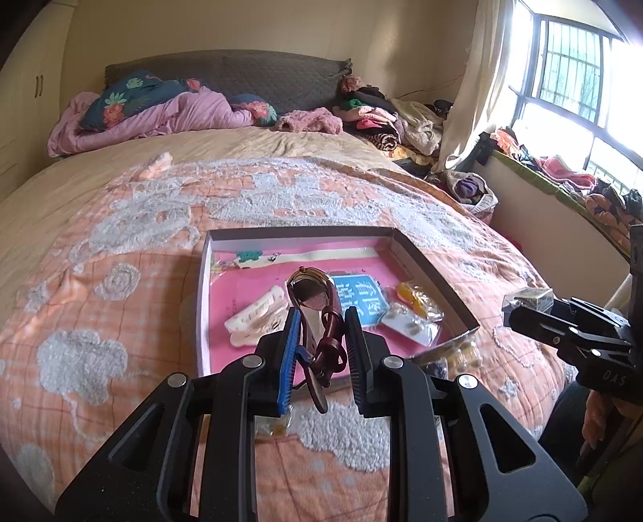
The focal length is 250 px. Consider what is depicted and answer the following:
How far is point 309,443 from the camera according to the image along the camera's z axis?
0.164m

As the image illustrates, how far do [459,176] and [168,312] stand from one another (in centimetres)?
178.9

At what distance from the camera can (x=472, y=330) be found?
0.239 metres

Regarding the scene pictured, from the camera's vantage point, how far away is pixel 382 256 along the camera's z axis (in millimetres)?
397

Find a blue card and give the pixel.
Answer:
(357, 299)

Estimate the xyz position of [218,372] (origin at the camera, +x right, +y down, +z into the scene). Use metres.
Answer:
(-0.095, 0.107, 0.197)

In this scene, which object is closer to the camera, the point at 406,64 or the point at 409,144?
the point at 409,144

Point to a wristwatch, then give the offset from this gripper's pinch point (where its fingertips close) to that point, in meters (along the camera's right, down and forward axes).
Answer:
(312, 291), offset (-0.005, -0.014, 0.014)

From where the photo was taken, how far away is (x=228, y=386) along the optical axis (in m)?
0.065

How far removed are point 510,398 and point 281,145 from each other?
107.3 cm

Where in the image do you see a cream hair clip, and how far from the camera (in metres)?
(256,317), 0.228 metres

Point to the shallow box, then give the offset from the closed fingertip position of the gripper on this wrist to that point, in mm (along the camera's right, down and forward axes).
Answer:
[422, 273], offset (152, -9, 218)

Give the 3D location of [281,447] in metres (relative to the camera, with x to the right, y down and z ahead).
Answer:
(-0.033, 0.157, 0.157)

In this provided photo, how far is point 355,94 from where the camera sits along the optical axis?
1576 mm

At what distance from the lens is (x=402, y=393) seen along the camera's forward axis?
0.208ft

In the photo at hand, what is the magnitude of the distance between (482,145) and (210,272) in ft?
6.937

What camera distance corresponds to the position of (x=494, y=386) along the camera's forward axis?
21.8 cm

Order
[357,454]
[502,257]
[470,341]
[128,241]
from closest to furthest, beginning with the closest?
[357,454]
[470,341]
[128,241]
[502,257]

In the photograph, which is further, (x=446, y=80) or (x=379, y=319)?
(x=446, y=80)

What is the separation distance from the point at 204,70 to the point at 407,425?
7.165ft

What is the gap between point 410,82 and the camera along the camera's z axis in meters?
1.911
